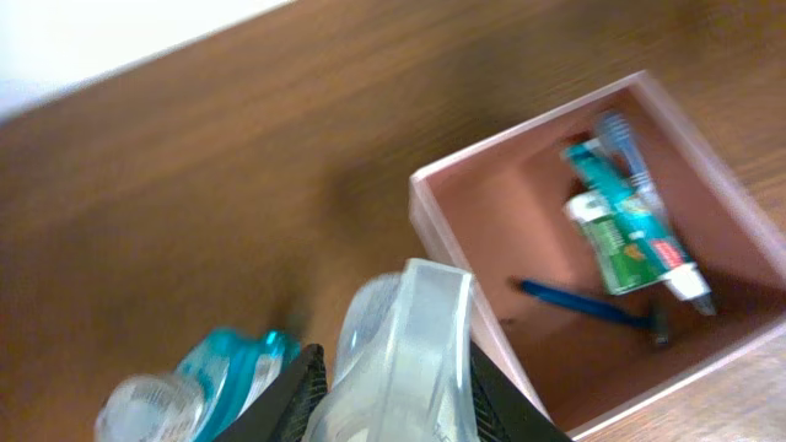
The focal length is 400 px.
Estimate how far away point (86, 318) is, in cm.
35.3
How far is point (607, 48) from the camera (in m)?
0.41
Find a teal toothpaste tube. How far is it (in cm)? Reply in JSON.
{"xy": [645, 231], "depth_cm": 30.2}
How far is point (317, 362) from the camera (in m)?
0.09
